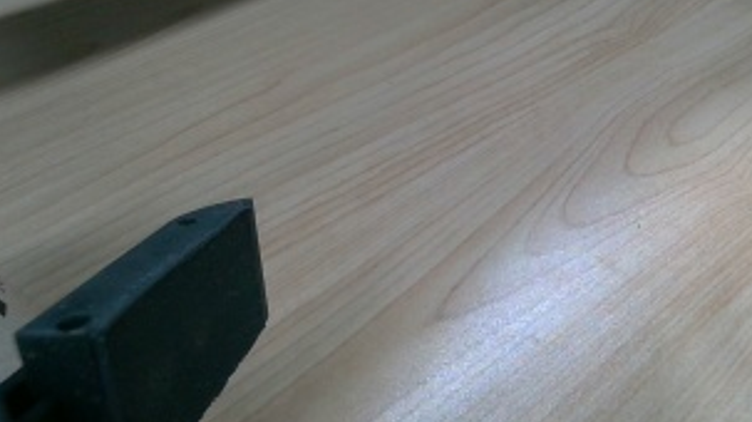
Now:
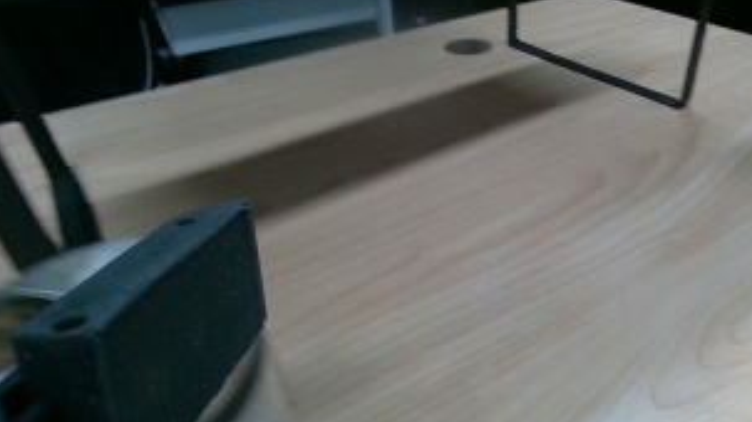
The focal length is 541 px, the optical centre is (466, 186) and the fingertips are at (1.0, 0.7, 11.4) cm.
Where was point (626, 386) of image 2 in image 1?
[530, 205]
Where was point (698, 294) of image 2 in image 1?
[636, 99]
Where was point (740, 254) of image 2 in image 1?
[689, 46]
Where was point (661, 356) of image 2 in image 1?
[578, 167]
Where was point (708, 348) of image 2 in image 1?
[639, 154]
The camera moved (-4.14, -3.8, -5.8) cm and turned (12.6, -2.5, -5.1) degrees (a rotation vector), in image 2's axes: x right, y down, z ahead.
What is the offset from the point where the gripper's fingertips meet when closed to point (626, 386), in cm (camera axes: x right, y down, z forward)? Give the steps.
In image 1: (530, 205)
Lens distortion: small
Without the rotation = (530, 205) rotated by (-12.6, 2.5, 5.1) degrees = (549, 334)
Parallax in x = 549 − 626 = -77 px
Pixels from centre = 549 − 466 = 83 px
Depth = (focal length × move right − pixels from centre × move ahead) / parallax = (541 × (-4.14) − 83 × (-5.8)) / (-77) = (-2239.74 − (-481.4)) / (-77) = -1758.34 / (-77) = 22.8 cm
Right of the camera = (x − centre x) × depth / focal length = (626 − 466) × 22.8 / 541 = 6.7 cm
Down from the camera = (y − centre y) × depth / focal length = (386 − 186) × 22.8 / 541 = 8.4 cm
Offset = (right, down, depth) − fingertips = (6.7, 8.4, 22.8) − (1.0, 0.7, 11.4) = (5.7, 7.7, 11.4) cm
Between the fingers? no
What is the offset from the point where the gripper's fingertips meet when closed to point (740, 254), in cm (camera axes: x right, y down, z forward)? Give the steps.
In image 1: (689, 46)
Lens distortion: small
Without the rotation = (689, 46) rotated by (-12.6, 2.5, 5.1) degrees = (717, 187)
Parallax in y = 187 − 254 = -67 px
Pixels from centre = 187 − 186 = 1 px
Depth = (focal length × move down − pixels from centre × move ahead) / parallax = (541 × (-3.8) − 1 × (-5.8)) / (-67) = (-2055.8 − (-5.8)) / (-67) = -2050 / (-67) = 30.6 cm
Right of the camera = (x − centre x) × depth / focal length = (740 − 466) × 30.6 / 541 = 15.5 cm
Down from the camera = (y − centre y) × depth / focal length = (254 − 186) × 30.6 / 541 = 3.8 cm
Offset = (right, down, depth) − fingertips = (15.5, 3.8, 30.6) − (1.0, 0.7, 11.4) = (14.5, 3.1, 19.2) cm
Between the fingers? no
